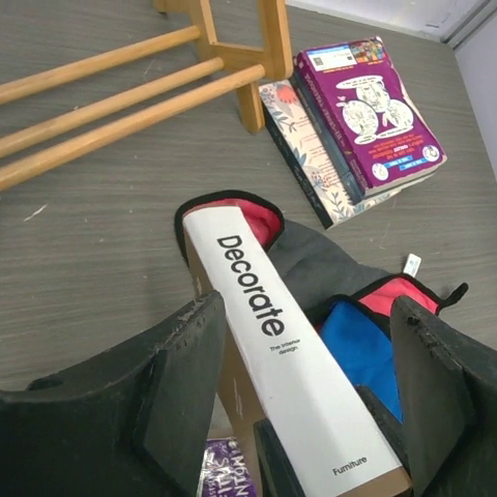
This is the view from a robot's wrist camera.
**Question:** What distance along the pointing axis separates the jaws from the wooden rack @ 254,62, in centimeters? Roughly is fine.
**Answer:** 38 centimeters

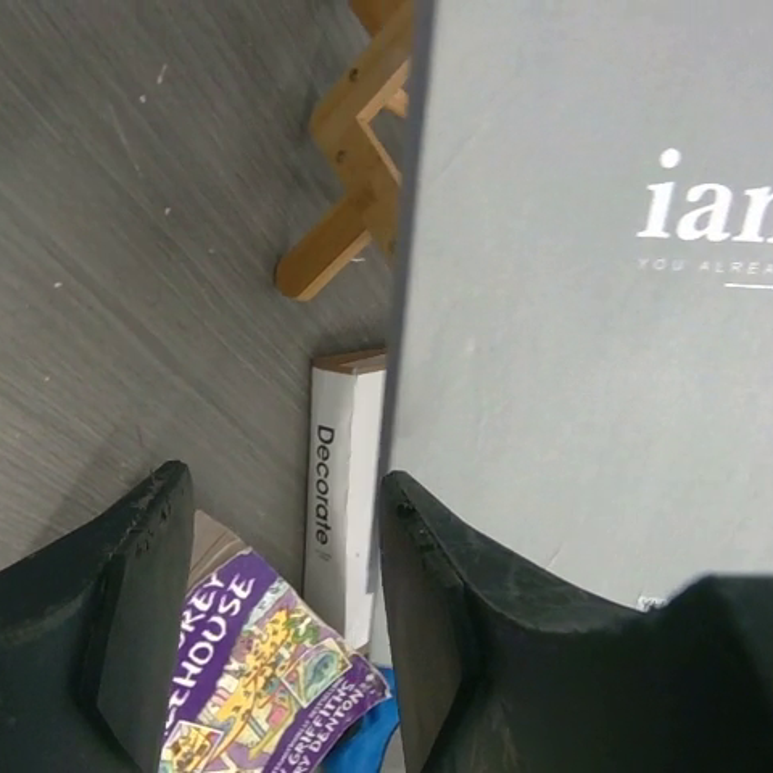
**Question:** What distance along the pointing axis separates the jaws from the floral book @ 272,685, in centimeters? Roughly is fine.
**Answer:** 4 centimeters

